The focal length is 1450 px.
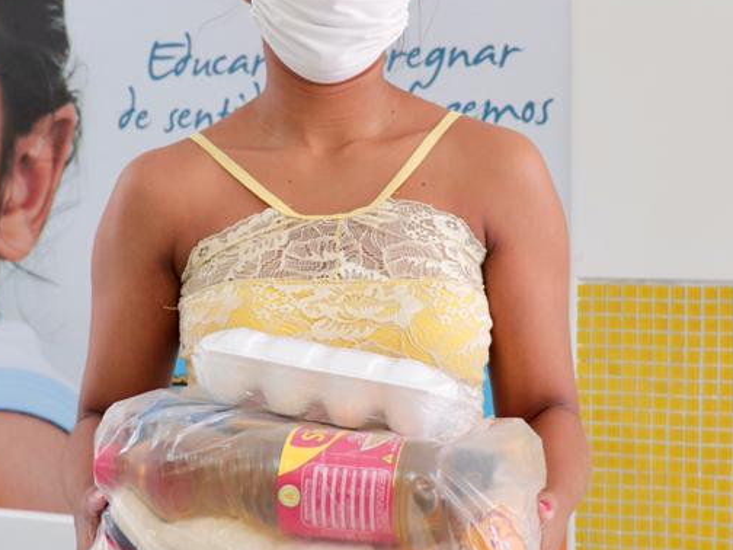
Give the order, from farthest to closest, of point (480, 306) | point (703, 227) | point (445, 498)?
point (703, 227), point (480, 306), point (445, 498)

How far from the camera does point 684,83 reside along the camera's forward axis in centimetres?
272

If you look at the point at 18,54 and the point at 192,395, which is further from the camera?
the point at 18,54

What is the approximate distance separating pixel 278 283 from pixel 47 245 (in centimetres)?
200

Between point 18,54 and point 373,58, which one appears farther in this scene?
point 18,54

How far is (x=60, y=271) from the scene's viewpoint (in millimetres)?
3127

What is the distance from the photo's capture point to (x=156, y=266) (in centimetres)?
135

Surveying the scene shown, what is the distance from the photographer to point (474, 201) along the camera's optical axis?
4.29ft

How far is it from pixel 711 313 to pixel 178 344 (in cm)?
156

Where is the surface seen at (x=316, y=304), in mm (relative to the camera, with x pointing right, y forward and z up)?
(-42, 1214, -25)

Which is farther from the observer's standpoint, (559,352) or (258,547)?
(559,352)

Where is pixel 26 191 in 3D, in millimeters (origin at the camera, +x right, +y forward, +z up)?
(-747, 3148, 184)

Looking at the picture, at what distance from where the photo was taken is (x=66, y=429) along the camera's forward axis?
10.3ft

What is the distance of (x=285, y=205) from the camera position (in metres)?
1.30

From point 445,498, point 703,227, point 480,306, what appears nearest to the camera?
point 445,498

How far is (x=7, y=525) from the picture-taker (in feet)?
10.4

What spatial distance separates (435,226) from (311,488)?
1.10 ft

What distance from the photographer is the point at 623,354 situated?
278cm

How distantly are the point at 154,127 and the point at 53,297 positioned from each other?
1.44 feet

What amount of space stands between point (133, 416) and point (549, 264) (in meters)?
0.42

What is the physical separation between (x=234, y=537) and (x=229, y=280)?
11.5 inches

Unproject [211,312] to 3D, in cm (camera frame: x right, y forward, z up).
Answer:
(-13, 124, -3)

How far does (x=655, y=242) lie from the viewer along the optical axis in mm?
2748
